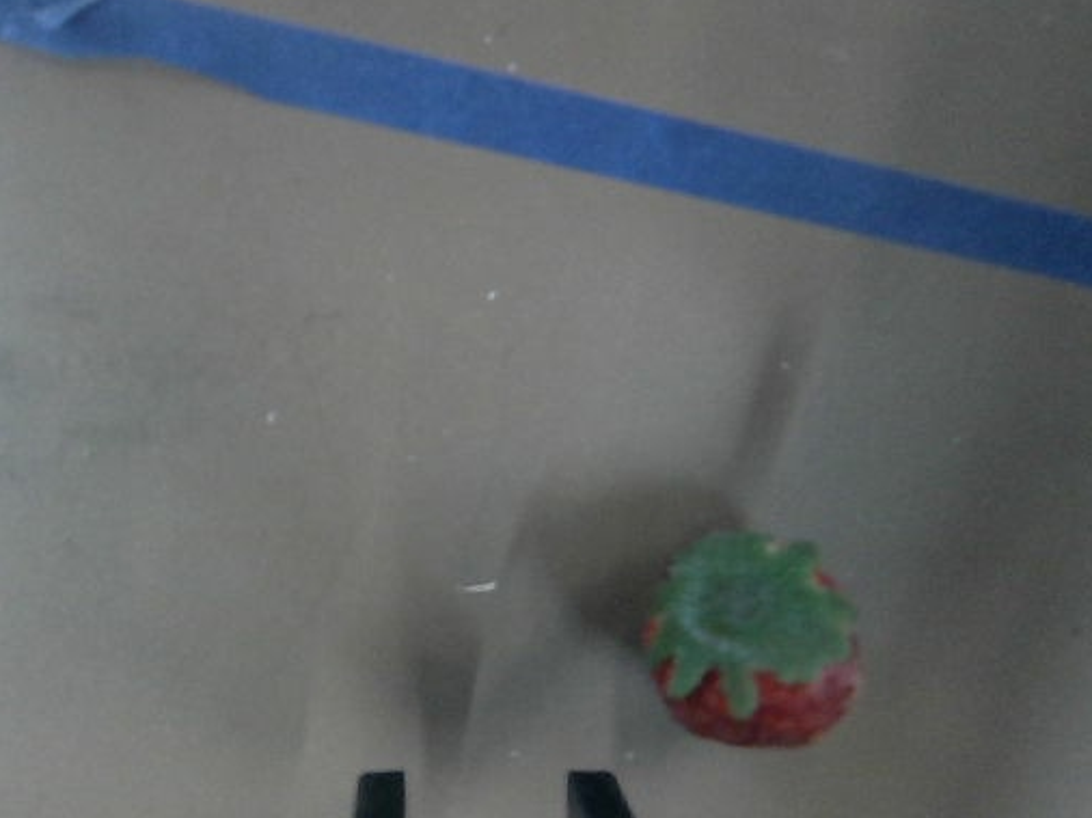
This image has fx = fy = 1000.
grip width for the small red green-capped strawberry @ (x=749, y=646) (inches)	1.2
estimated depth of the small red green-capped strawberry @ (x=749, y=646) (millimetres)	152
